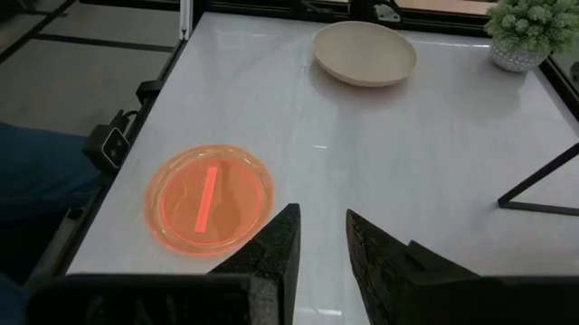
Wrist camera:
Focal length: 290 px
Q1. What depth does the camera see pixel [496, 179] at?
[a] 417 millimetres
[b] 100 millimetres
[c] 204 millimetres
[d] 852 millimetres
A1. [a] 417 millimetres

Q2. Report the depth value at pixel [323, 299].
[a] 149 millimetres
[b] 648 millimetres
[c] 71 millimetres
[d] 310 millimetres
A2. [d] 310 millimetres

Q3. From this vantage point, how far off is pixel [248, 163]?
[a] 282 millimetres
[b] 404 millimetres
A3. [b] 404 millimetres

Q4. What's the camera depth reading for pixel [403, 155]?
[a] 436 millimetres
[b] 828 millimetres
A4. [a] 436 millimetres

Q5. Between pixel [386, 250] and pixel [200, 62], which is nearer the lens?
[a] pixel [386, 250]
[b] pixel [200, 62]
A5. [a] pixel [386, 250]

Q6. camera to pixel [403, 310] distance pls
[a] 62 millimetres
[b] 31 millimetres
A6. [a] 62 millimetres

